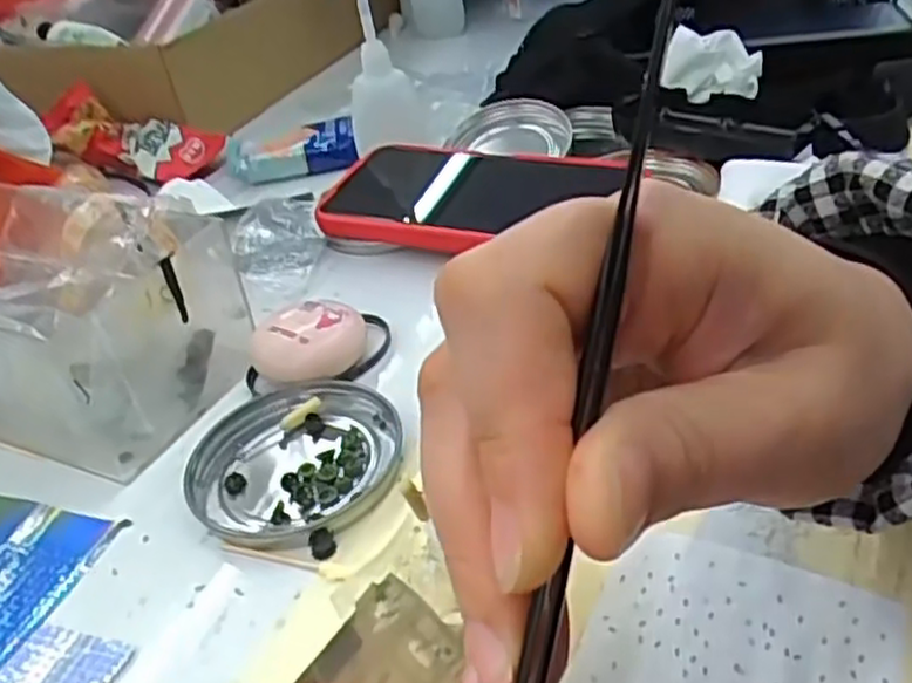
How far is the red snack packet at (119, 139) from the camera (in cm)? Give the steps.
Edge pixels: (46, 110), (209, 170)
Actual span: about 11.5 cm
Span in pixels = sqrt((209 - 46)^2 + (170 - 110)^2) = 174 px
Focal length: about 860 px
Distance = focal length * actual span / span in pixels = 860 * 11.5 / 174 = 56.8 cm
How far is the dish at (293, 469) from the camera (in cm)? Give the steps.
Edge pixels: (184, 467), (401, 467)
Actual span: about 8.2 cm
Span in pixels = 401 - 184 = 217 px
Distance = focal length * actual span / span in pixels = 860 * 8.2 / 217 = 32.5 cm
